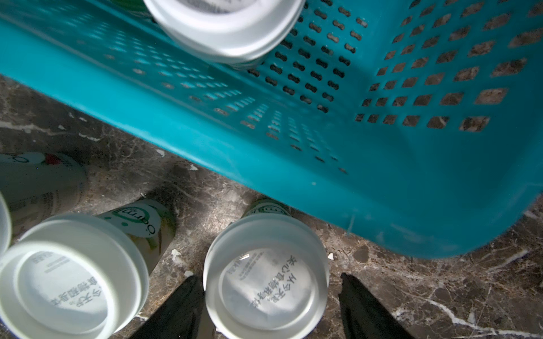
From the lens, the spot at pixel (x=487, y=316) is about 7.9 inches away.
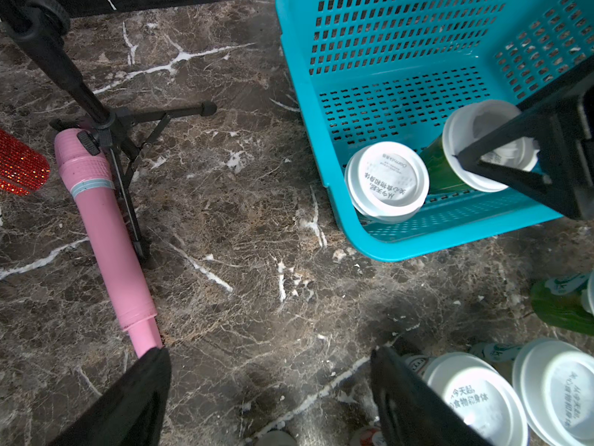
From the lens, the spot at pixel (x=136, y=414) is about 2.8 inches away.
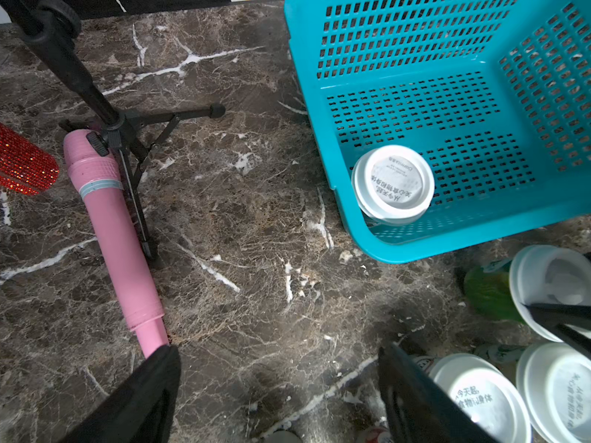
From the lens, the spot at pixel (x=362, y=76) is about 13.4 inches away.
